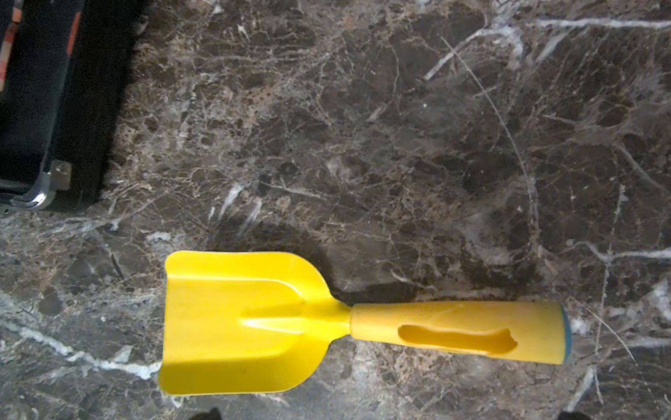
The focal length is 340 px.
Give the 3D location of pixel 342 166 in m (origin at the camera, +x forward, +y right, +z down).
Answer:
(0.203, 0.006, -0.023)

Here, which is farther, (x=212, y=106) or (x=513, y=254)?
(x=212, y=106)

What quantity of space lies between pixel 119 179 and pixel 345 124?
14.8 centimetres

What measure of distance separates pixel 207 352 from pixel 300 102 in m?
0.143

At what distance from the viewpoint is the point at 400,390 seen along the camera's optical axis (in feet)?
0.576

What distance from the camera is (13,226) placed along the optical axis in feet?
0.833

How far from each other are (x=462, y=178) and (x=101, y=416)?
0.250 meters

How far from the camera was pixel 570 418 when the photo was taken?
7.6cm

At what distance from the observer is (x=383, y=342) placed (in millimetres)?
168

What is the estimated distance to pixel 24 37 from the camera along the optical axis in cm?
23.8

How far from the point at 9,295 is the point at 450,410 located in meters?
0.282

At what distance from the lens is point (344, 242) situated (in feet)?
0.644

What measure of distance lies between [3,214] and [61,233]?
0.043m

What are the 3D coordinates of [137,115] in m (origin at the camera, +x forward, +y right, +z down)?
(0.242, -0.123, -0.055)

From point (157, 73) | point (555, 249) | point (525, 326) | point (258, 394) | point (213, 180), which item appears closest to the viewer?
point (525, 326)

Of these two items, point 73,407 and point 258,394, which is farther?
point 73,407

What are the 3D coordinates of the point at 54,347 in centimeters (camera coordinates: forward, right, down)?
(23.3, -17.1, 8.0)

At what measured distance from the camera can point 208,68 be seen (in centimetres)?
23.5

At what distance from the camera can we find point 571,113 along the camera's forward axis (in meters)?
0.173

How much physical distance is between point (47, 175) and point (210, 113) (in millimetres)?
87

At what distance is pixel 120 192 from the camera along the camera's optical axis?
238 millimetres

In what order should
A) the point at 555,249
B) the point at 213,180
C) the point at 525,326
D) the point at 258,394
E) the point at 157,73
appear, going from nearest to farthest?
the point at 525,326
the point at 555,249
the point at 258,394
the point at 213,180
the point at 157,73

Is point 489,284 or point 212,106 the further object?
point 212,106
